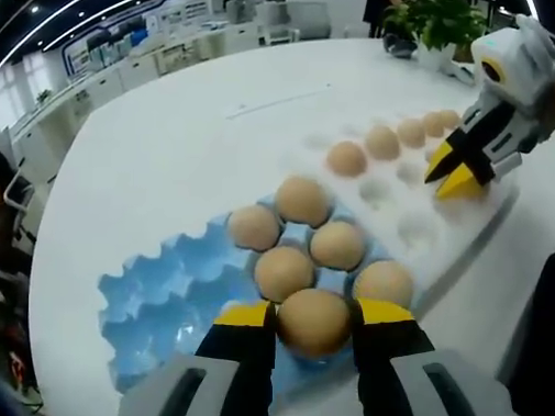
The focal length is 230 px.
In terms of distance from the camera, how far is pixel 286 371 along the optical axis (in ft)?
0.389

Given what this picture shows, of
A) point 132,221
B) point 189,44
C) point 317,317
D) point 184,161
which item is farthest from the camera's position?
point 189,44

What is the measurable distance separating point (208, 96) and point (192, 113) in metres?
0.092

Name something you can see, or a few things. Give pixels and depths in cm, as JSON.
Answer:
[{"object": "round white table", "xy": [169, 145], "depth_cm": 36.1}, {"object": "blue moulded egg tray", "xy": [157, 304], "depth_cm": 15.0}]

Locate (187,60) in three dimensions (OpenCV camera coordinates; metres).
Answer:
(-1.728, -2.583, 3.380)

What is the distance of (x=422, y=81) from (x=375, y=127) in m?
0.460

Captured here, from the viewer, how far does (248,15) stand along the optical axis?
2.407 meters

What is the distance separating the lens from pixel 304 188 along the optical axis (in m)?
0.187

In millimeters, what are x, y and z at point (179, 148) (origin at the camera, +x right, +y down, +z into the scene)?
(-161, -93, 348)

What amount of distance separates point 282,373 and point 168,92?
0.711 metres

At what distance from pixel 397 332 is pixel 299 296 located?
0.052 metres

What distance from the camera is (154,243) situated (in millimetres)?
232

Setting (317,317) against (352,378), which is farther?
(352,378)

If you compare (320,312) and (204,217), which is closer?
(320,312)

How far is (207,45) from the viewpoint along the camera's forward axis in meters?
2.667

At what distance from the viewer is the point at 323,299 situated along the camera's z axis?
106 mm

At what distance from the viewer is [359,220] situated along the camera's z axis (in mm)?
184

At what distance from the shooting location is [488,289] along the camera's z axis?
0.141 meters
